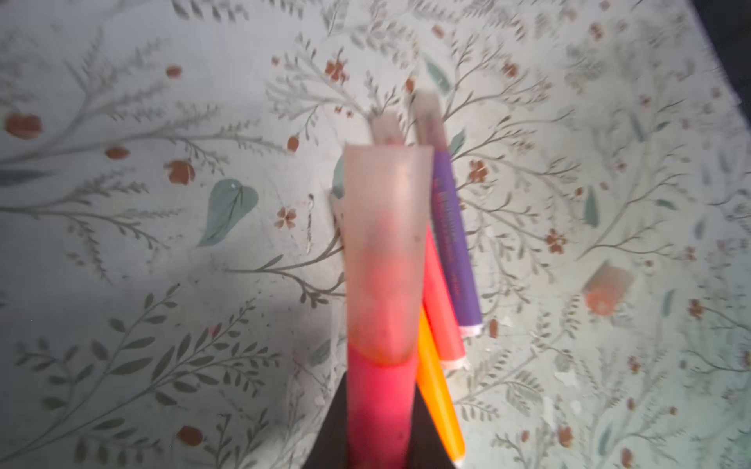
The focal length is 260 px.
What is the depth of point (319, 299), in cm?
13.0
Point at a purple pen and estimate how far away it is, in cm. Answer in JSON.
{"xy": [444, 199], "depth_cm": 15.0}
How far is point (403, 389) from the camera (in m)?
0.06
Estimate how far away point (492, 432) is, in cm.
14.9
